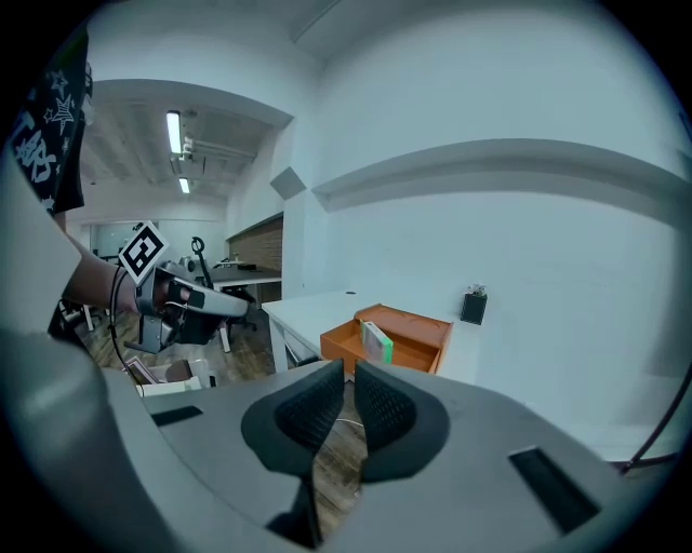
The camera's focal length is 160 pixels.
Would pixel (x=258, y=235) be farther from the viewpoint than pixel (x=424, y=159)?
yes

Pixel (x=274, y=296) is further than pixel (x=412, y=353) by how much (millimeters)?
2089mm

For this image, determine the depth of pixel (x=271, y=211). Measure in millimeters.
2042mm

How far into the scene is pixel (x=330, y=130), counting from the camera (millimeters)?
1113mm

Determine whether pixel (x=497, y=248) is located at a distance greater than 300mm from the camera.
yes

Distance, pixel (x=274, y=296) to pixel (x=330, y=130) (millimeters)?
2329mm

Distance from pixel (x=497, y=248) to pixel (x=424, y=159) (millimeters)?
602mm

